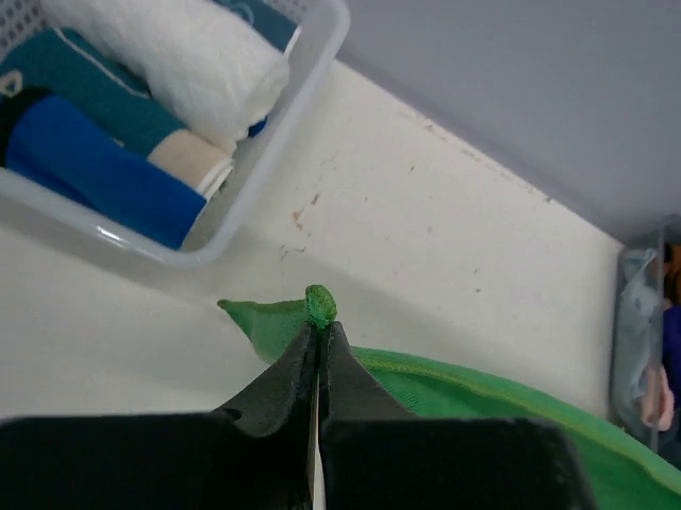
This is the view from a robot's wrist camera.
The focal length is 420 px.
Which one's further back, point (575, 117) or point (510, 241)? point (510, 241)
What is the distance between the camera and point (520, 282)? 23.6 inches
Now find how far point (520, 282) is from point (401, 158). 9.8 inches
